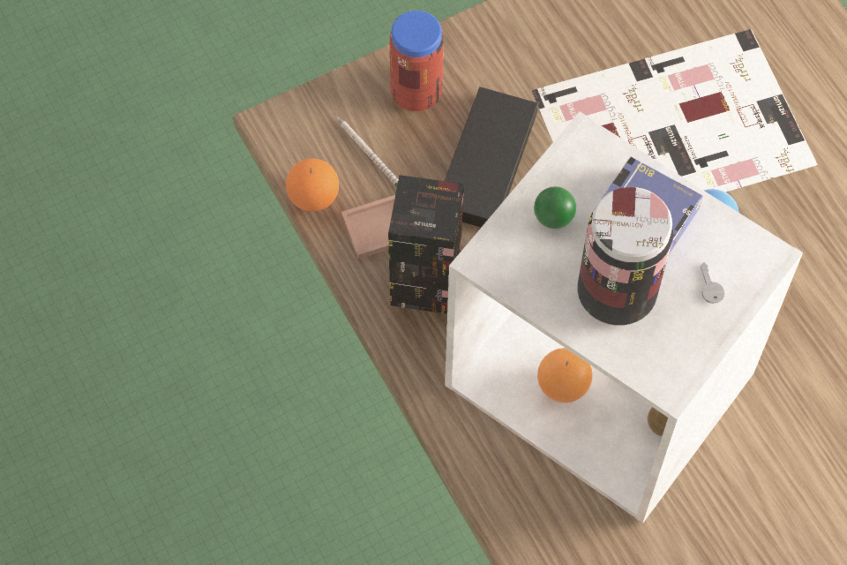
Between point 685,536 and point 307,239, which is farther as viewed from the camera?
point 307,239

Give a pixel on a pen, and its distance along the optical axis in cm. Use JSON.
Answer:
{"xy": [369, 152], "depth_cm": 225.1}

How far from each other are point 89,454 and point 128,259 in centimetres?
36.8

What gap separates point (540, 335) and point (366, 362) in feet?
3.416

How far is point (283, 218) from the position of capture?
3.276m

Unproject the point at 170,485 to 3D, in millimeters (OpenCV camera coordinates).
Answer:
(-419, 337, 3051)

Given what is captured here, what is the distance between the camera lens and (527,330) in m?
2.143

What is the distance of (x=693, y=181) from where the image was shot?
88.30 inches

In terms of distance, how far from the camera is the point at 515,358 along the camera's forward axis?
83.72 inches

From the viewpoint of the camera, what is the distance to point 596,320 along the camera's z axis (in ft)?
5.982

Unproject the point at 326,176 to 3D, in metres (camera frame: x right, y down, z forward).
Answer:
(-0.116, -0.126, 2.182)

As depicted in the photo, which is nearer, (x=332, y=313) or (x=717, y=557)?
(x=717, y=557)

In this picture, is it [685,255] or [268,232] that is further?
[268,232]

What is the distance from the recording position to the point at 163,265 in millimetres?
3234

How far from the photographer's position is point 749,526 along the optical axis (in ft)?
6.716

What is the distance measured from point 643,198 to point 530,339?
454 mm

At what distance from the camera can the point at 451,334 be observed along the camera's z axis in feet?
6.518

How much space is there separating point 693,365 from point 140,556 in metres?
1.445
